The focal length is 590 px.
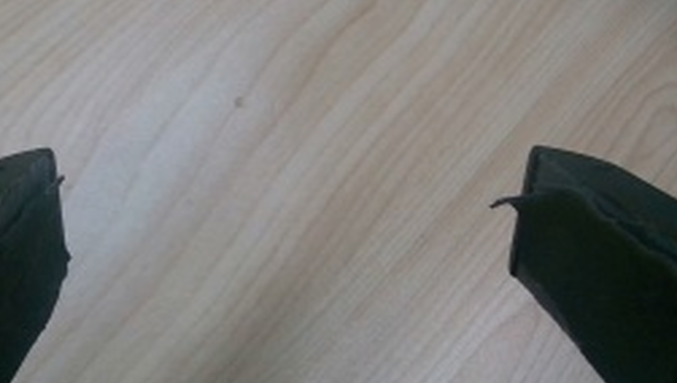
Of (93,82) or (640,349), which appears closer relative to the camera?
(640,349)

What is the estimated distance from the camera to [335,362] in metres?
0.168

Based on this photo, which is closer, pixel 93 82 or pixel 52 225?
pixel 52 225

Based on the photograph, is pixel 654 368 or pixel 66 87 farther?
pixel 66 87

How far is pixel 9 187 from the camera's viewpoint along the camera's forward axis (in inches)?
3.14

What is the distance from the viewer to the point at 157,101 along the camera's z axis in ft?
0.621

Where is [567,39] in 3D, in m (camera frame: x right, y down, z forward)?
(0.089, -0.060, 0.247)

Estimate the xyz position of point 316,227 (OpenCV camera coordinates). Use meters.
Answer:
(-0.007, 0.011, 0.184)

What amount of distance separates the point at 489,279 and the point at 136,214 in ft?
0.364

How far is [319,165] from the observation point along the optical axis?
0.194 m

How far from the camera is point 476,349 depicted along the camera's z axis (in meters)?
0.180

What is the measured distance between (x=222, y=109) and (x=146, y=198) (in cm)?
4.1

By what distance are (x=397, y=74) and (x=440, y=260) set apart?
2.81 inches

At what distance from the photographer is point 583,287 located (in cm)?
9.2

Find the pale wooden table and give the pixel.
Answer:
(244, 68)

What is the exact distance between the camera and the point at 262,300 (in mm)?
169

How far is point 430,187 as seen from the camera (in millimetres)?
200
